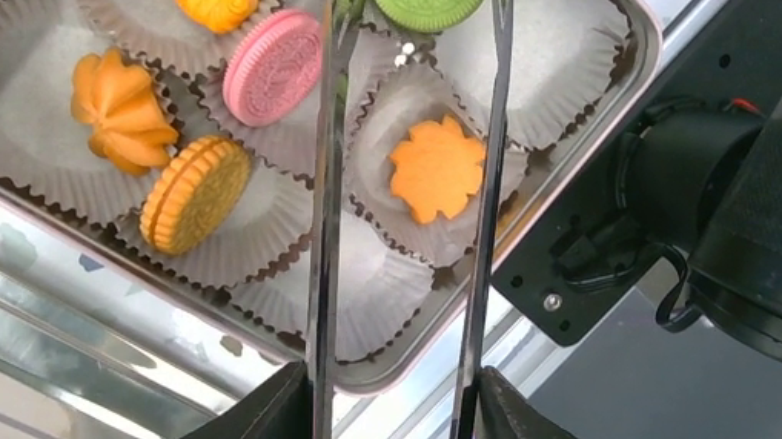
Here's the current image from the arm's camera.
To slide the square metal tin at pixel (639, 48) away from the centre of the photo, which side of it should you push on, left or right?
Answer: left
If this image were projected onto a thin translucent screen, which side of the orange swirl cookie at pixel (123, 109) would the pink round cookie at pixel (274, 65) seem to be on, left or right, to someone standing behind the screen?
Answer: left
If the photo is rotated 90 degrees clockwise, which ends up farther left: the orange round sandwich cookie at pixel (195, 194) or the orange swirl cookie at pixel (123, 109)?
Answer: the orange round sandwich cookie
